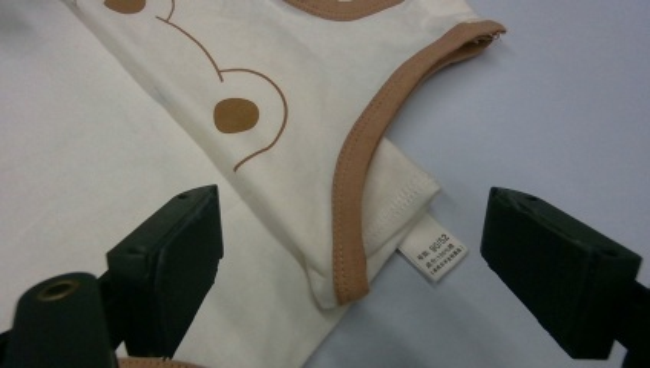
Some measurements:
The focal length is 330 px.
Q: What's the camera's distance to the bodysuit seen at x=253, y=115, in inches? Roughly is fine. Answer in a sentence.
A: Relative to the camera, the bodysuit seen at x=253, y=115 sits at a depth of 6 inches.
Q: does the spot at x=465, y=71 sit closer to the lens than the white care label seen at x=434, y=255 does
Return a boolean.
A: False
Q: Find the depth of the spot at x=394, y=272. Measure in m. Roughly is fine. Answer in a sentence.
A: The z-distance from the camera to the spot at x=394, y=272 is 0.13 meters.
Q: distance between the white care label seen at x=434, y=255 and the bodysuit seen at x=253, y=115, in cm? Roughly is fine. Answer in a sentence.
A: The bodysuit seen at x=253, y=115 lies at a distance from the white care label seen at x=434, y=255 of about 10 centimeters.
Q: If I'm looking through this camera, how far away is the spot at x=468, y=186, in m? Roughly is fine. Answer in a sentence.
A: The depth of the spot at x=468, y=186 is 0.14 meters.
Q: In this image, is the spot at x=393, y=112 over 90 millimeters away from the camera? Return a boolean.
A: True
